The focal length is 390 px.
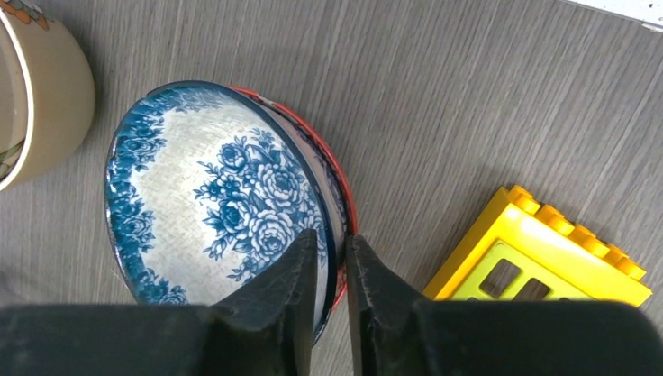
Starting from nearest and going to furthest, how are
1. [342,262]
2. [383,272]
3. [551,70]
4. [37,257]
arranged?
[383,272] < [342,262] < [551,70] < [37,257]

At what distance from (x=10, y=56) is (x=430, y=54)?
18.5 centimetres

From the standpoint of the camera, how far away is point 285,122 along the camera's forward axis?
0.462ft

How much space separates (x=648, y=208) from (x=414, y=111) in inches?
4.39

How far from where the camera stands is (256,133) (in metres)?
0.166

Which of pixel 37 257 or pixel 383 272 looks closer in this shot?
pixel 383 272

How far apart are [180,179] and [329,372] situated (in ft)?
0.478

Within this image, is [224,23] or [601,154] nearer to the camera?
[601,154]

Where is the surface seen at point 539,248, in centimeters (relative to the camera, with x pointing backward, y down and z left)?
(-15.4, 2.4, -8.3)

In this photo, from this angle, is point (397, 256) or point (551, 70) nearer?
point (551, 70)

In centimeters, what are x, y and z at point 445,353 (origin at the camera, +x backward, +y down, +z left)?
(-3.2, 1.4, -1.0)

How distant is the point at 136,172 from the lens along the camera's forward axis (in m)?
0.174

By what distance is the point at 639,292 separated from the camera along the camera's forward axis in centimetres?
14.7

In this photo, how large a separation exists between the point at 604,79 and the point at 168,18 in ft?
0.713

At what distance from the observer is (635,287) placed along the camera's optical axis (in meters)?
0.147

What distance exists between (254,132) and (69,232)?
0.193 metres

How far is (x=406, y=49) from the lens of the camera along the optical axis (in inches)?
7.22

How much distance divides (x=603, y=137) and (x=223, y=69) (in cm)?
18.8

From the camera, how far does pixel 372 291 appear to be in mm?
87

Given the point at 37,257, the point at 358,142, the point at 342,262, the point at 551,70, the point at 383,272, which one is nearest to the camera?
the point at 383,272

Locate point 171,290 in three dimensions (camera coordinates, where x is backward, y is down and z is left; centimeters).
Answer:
(-17.9, 4.7, 7.4)

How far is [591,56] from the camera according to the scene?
16.2 cm

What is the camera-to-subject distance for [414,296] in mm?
87
